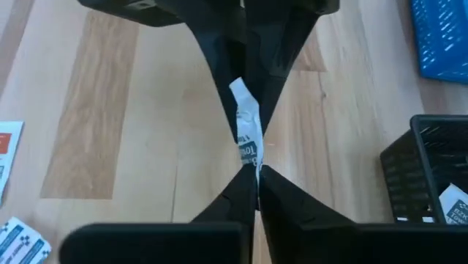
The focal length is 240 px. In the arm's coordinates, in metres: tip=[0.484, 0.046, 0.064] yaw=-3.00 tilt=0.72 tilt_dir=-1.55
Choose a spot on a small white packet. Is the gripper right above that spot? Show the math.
Small white packet: pixel (249, 133)
Where the gripper would land: (237, 190)
Error right in the picture: about -0.004 m
Error up in the picture: about 0.018 m
Picture right, in the arm's axes = (cos(yaw), sin(yaw)) = (cos(-3.00), sin(-3.00)) = (-0.990, -0.141)
Picture up, in the arm's axes = (-sin(yaw), cos(yaw)) = (0.141, -0.990)
Move = error right * picture right + error up * picture up = -0.004 * (-0.990, -0.141) + 0.018 * (0.141, -0.990) = (0.006, -0.017) m
Target = tip + move = (0.484, 0.046) + (0.006, -0.017) = (0.490, 0.029) m
Length of the move = sqrt(0.006^2 + (-0.017)^2) = 0.018 m
Lined up (within 0.02 m)? 0.018 < 0.02, so yes
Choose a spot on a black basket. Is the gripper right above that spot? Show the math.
Black basket: pixel (425, 158)
Where the gripper would land: (237, 190)
Error right in the picture: about 0.107 m
Error up in the picture: about 0.014 m
Picture right, in the arm's axes = (cos(yaw), sin(yaw)) = (cos(-3.00), sin(-3.00)) = (-0.990, -0.141)
Picture up, in the arm's axes = (-sin(yaw), cos(yaw)) = (0.141, -0.990)
Move = error right * picture right + error up * picture up = 0.107 * (-0.990, -0.141) + 0.014 * (0.141, -0.990) = (-0.104, -0.029) m
Target = tip + move = (0.484, 0.046) + (-0.104, -0.029) = (0.380, 0.017) m
Length of the move = sqrt((-0.104)^2 + (-0.029)^2) = 0.108 m
Lined up (within 0.02 m)? 0.108 >= 0.02, so no
